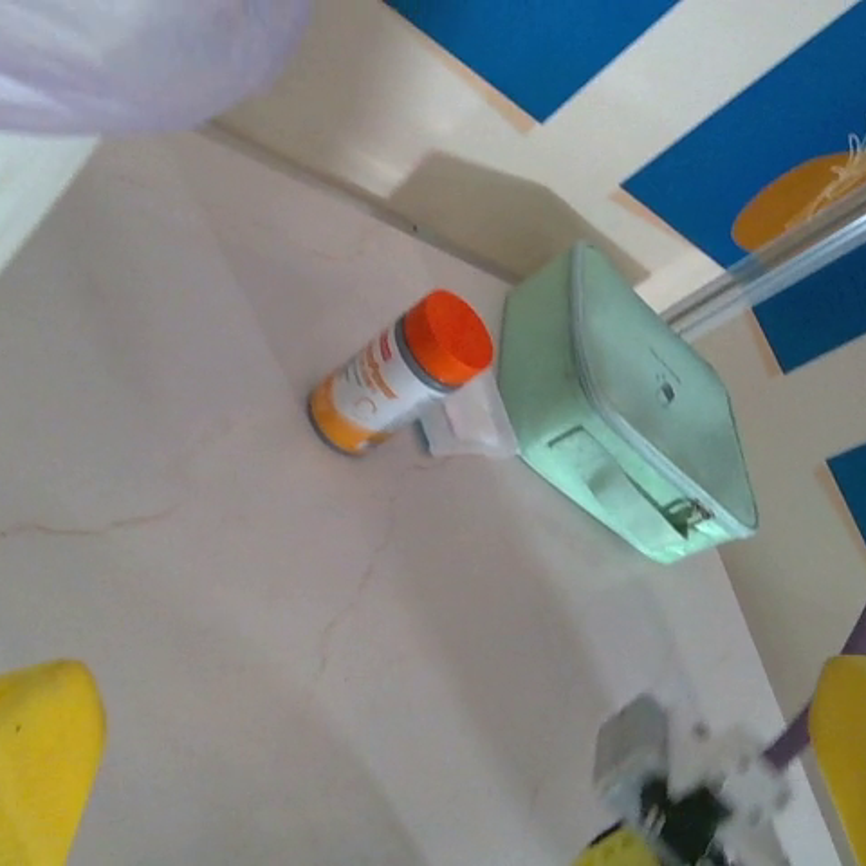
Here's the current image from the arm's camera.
What's the lateral misalignment of the orange-capped jar located at column 401, row 372 relative to the jaws?
1) 2.6 centimetres left
2) 2.6 centimetres right
=> 1) 2.6 centimetres left
How far is the orange-capped jar located at column 401, row 372 in front of your fingers, counting only the gripper's forward direction?
1) 8.0 centimetres
2) 28.7 centimetres
3) 18.7 centimetres
4) 12.2 centimetres
=> 2) 28.7 centimetres
